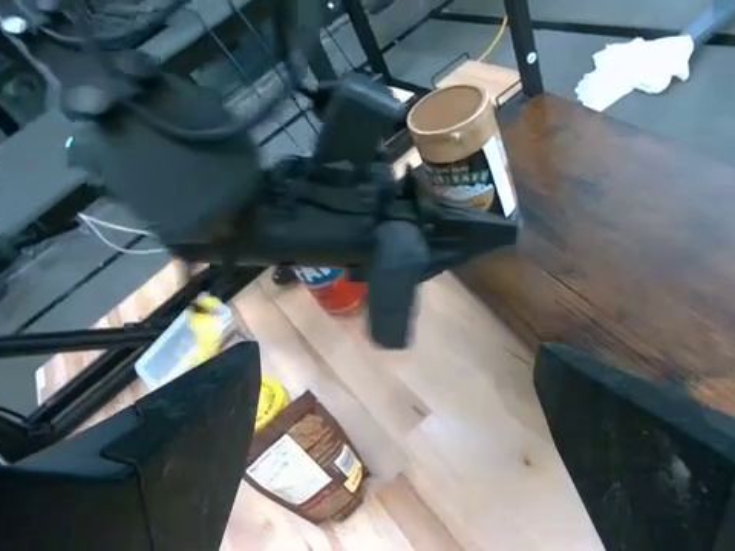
The estimated depth of point (672, 178) from the camera is 37.4 centimetres.
The estimated depth of point (175, 308) from the camera is 70.6 centimetres.
The estimated depth of the tan-lidded spice jar at pixel (454, 143) from the camera is 33.9 centimetres.
